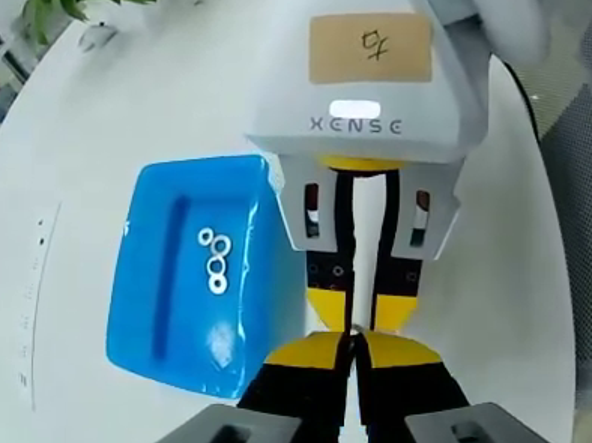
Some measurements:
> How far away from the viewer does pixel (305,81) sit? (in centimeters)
The camera is 6.1 centimeters from pixel (305,81).
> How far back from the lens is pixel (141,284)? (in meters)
It's about 0.245 meters away.
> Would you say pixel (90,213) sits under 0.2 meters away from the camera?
No
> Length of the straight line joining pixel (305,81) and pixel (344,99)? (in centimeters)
roughly 0.9 centimeters
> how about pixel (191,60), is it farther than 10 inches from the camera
Yes
